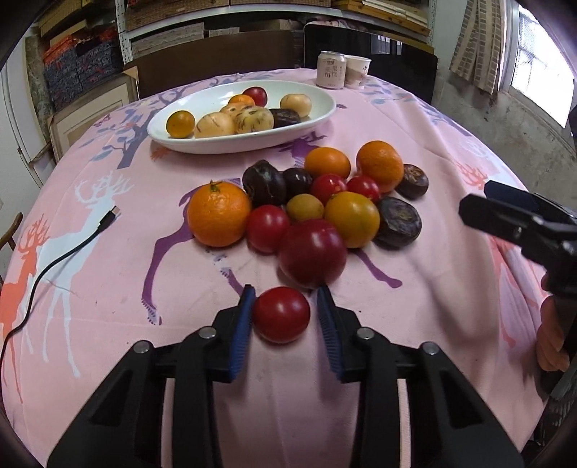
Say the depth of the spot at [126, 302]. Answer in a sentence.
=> Along the camera's viewing axis, the spot at [126, 302] is 121 mm out.
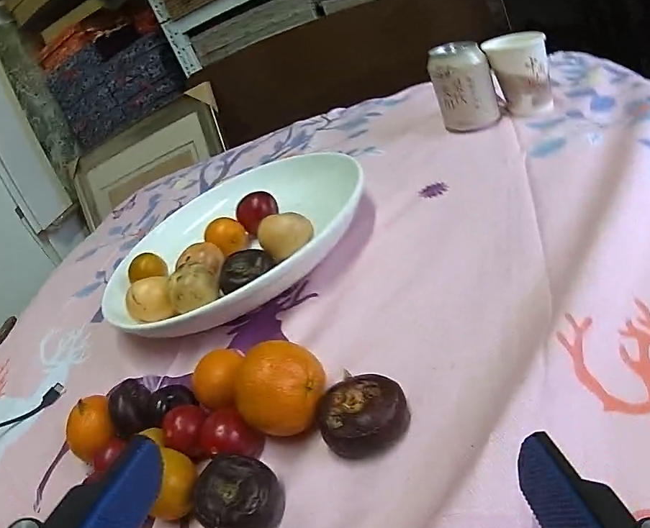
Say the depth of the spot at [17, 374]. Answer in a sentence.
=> Along the camera's viewing axis, the spot at [17, 374] is 388 mm out.
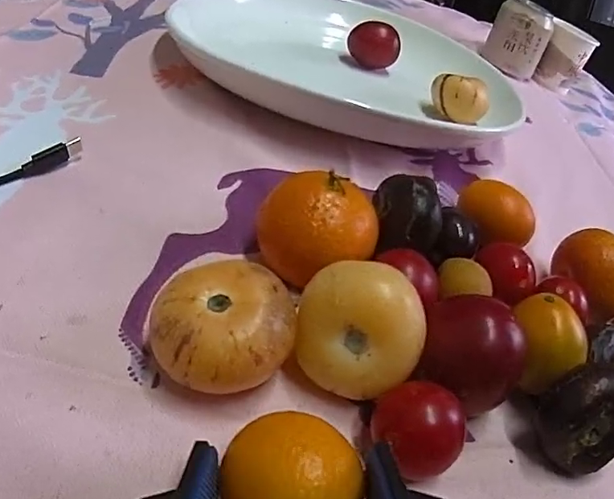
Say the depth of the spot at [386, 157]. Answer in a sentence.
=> Along the camera's viewing axis, the spot at [386, 157] is 277 mm out.
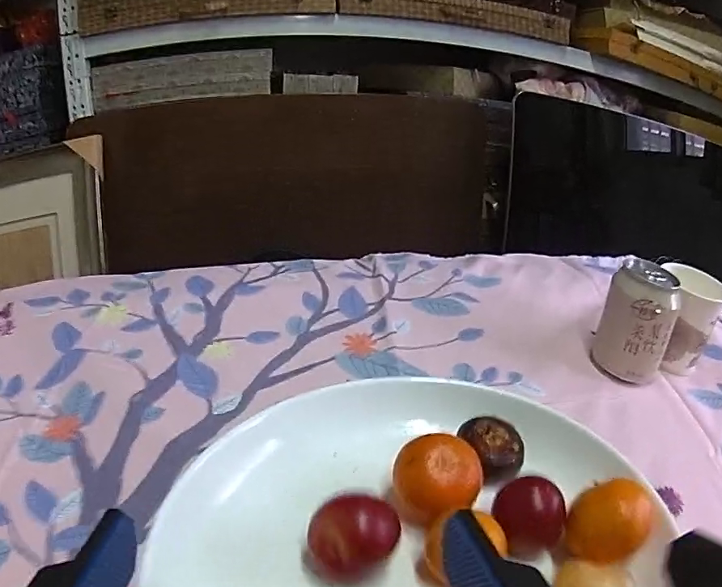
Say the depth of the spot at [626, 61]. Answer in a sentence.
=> Along the camera's viewing axis, the spot at [626, 61] is 989 mm out.
